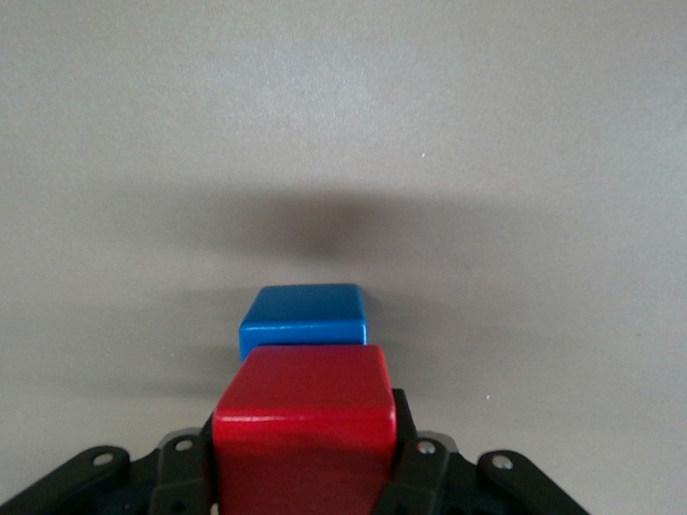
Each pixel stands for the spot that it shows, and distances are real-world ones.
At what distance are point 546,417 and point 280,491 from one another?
17.2 centimetres

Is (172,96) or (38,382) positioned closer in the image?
(172,96)

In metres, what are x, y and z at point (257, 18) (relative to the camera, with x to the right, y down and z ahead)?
(-0.038, -0.103, 0.177)

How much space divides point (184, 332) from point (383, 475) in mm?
133

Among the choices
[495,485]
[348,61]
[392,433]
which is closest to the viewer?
[495,485]

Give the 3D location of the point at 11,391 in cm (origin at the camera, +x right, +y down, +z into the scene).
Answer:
(-17.5, 6.9, 21.5)

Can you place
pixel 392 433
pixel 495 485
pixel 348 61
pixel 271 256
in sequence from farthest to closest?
pixel 271 256 → pixel 348 61 → pixel 392 433 → pixel 495 485

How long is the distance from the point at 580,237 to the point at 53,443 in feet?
0.977

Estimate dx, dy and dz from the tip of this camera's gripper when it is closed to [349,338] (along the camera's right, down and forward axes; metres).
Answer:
(0.012, -0.029, 0.000)

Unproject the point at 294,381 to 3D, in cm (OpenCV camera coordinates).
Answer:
(-1.7, 3.9, 13.4)

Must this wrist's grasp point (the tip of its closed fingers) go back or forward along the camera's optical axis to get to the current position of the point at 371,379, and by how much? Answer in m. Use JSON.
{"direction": "back", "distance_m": 0.028}

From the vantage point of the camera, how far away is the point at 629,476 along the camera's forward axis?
24.2 cm

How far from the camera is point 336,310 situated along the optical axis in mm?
174

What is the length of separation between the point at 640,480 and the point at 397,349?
0.170m

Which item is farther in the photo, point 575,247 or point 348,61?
point 575,247

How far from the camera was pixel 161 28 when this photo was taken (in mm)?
176

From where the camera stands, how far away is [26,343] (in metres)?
0.209

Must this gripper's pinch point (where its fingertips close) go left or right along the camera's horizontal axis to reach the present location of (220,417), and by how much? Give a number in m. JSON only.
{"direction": "left", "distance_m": 0.025}

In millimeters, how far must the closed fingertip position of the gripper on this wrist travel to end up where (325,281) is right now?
65

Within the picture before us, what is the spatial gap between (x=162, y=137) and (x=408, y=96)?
11.3 cm

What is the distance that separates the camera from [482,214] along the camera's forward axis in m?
0.201

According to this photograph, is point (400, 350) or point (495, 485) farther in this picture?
point (400, 350)

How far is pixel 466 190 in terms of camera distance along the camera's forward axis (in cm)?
19.8

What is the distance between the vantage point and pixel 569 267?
8.22 inches

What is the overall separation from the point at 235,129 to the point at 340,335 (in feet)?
0.340

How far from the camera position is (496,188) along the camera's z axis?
0.649 feet

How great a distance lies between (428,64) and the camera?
0.603 ft
